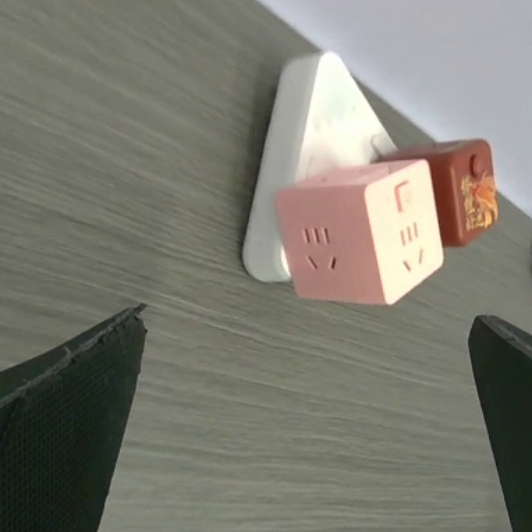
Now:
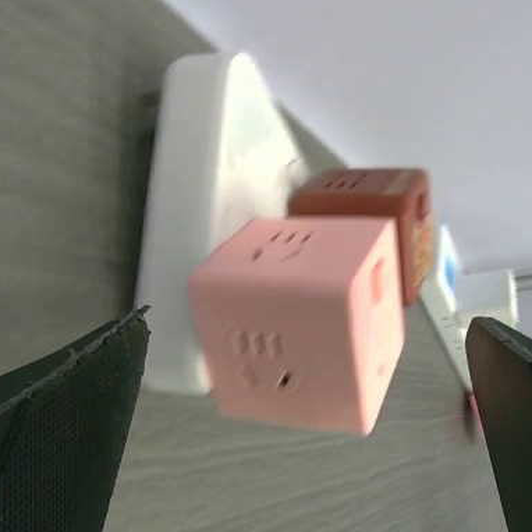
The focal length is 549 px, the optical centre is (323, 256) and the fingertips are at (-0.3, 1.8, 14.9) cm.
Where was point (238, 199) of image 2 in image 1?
[322, 152]
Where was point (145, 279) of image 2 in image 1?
[256, 201]
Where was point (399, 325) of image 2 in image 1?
[438, 246]
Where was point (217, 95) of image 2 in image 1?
[310, 80]
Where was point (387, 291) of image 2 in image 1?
[417, 210]
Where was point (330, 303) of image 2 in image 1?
[355, 200]
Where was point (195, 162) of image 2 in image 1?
[292, 125]
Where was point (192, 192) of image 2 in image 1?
[288, 145]
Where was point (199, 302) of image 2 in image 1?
[281, 207]
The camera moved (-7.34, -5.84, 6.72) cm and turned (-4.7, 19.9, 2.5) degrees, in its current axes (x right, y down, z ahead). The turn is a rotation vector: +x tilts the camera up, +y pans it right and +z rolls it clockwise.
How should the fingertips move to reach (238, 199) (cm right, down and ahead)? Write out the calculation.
In image 1: (322, 152)
Lens distortion: small
With the camera's turn undone = (322, 152) rotated by (4.7, -19.9, -2.5) degrees = (115, 100)
Shift in x = 115 - 238 = -123 px
Pixels from centre = 115 - 323 = -208 px
Depth = (focal length * move right - pixels from centre * move ahead) / shift = (549 * (-7.34) - (-208) * 6.72) / (-123) = (-4029.66 - (-1397.76)) / (-123) = -2631.9 / (-123) = 21.4 cm
Right of the camera = (x - centre x) * depth / focal length = (238 - 323) * 21.4 / 549 = -3.3 cm
Down from the camera = (y - centre y) * depth / focal length = (199 - 256) * 21.4 / 549 = -2.2 cm
From the fingertips = (right, down, depth) - fingertips = (-3.3, -2.2, 21.4) - (-0.3, 1.8, 14.9) = (-3.0, -4.0, 6.5) cm
Between the fingers? no
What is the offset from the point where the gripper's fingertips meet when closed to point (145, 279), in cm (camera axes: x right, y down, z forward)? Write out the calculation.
In image 1: (256, 201)
Lens distortion: small
With the camera's turn undone = (256, 201) rotated by (4.7, -19.9, -2.5) degrees = (39, 153)
Shift in y = 153 - 279 = -126 px
Pixels from centre = 153 - 256 = -103 px
Depth = (focal length * move down - pixels from centre * move ahead) / shift = (549 * (-5.84) - (-103) * 6.72) / (-126) = (-3206.16 - (-692.16)) / (-126) = -2514 / (-126) = 20.0 cm
Right of the camera = (x - centre x) * depth / focal length = (145 - 323) * 20.0 / 549 = -6.5 cm
Down from the camera = (y - centre y) * depth / focal length = (279 - 256) * 20.0 / 549 = 0.8 cm
From the fingertips = (right, down, depth) - fingertips = (-6.5, 0.8, 20.0) - (-0.3, 1.8, 14.9) = (-6.2, -1.0, 5.1) cm
Between the fingers? no
